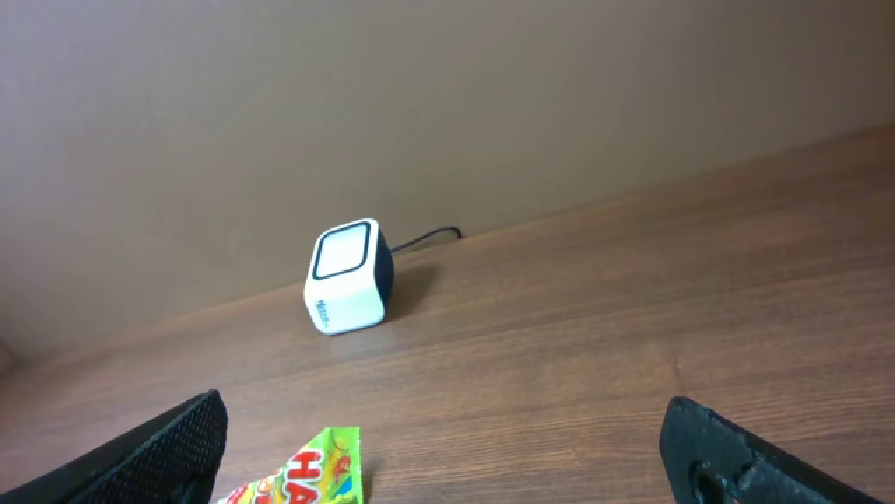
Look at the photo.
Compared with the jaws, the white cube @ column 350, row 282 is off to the left.
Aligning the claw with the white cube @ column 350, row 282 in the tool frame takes 106 mm to the left and 170 mm down.
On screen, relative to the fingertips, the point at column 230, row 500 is lower.
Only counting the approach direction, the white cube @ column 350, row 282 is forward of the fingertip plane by 371 mm.
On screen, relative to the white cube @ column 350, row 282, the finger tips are lower.
